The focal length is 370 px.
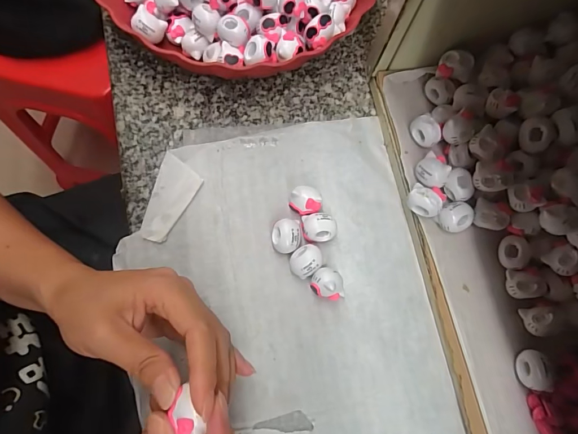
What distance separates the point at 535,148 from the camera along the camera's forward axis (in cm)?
25.5

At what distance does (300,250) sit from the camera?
0.273 meters

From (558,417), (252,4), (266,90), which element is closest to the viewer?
(558,417)

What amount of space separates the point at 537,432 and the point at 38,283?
0.337 meters

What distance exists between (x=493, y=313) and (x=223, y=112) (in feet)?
0.873

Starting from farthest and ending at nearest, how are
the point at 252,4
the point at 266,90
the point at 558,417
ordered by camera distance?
the point at 266,90 > the point at 252,4 > the point at 558,417

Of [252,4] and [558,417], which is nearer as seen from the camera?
[558,417]

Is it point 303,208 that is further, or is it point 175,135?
point 175,135

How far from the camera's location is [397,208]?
0.976 feet

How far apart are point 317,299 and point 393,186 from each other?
11.2 cm

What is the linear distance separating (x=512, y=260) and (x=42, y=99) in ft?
2.422

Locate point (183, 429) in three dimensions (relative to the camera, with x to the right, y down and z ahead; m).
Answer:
(-0.050, 0.100, 0.172)

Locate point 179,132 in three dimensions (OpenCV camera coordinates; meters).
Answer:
(-0.093, -0.071, 0.309)

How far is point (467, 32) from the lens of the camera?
27.3 centimetres

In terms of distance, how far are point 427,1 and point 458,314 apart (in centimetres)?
21.7

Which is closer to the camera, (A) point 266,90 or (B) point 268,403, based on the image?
(B) point 268,403

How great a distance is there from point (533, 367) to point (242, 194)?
0.240 metres

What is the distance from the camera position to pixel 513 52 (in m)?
0.276

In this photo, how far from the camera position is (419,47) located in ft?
0.927

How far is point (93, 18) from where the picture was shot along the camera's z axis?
607 millimetres

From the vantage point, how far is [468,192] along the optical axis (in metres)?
0.269

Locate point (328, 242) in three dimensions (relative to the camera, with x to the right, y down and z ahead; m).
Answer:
(0.031, 0.020, 0.289)

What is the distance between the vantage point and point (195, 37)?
1.007 ft
